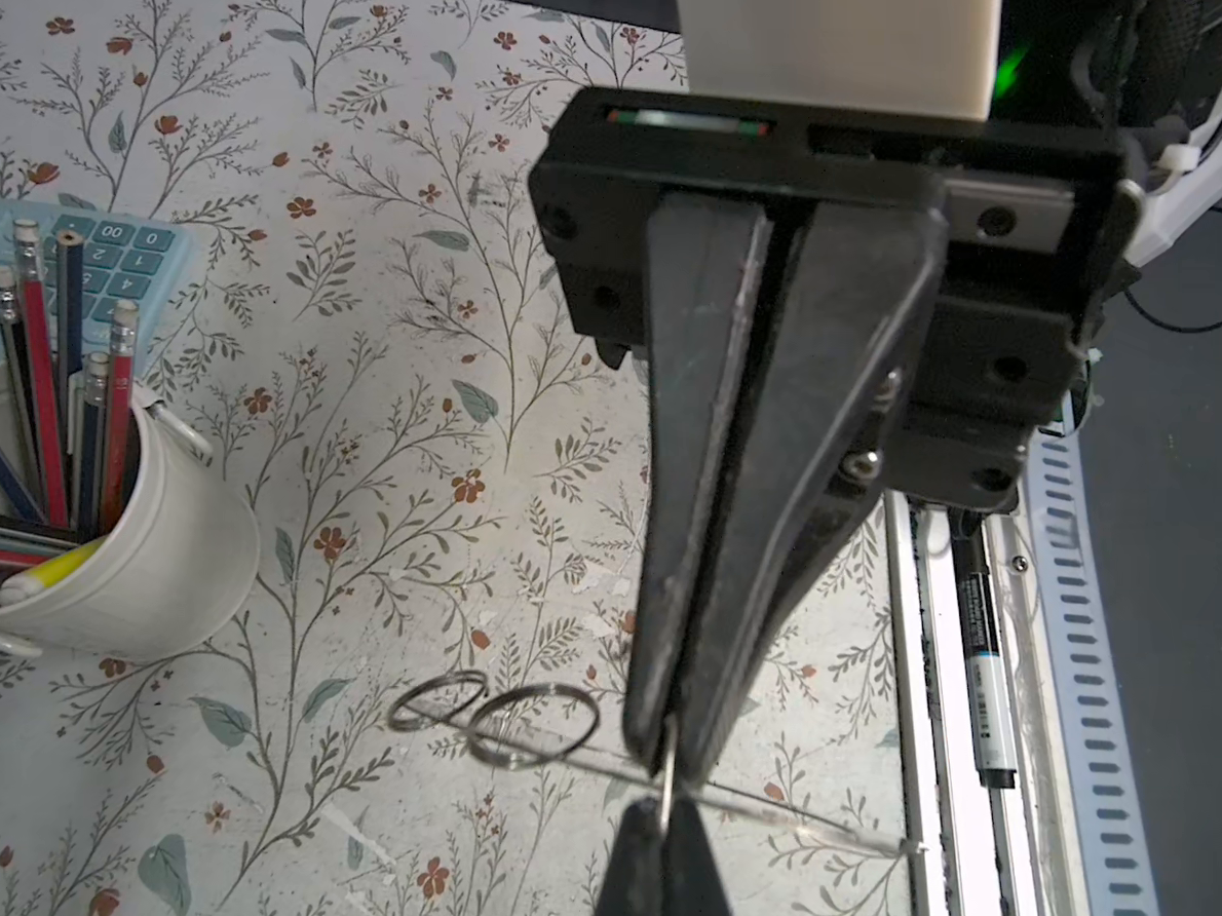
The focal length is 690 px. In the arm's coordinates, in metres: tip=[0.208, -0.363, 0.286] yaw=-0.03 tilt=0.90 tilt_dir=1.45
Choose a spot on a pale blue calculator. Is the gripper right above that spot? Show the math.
Pale blue calculator: at (139, 253)
Spot straight below the gripper: (589, 807)
Error right in the picture ~ -0.264 m
Error up in the picture ~ 0.270 m
Picture right, in the arm's axes = (cos(yaw), sin(yaw)) = (cos(-0.03), sin(-0.03)) = (1.000, -0.030)
Picture up, in the arm's axes = (-sin(yaw), cos(yaw)) = (0.030, 1.000)
Move = error right * picture right + error up * picture up = -0.264 * (1.000, -0.030) + 0.270 * (0.030, 1.000) = (-0.256, 0.278) m
New position = tip + move = (0.208, -0.363) + (-0.256, 0.278) = (-0.048, -0.085) m
Length of the move = sqrt((-0.256)**2 + 0.278**2) = 0.378 m
Lined up (within 0.02 m)? 0.378 >= 0.02, so no
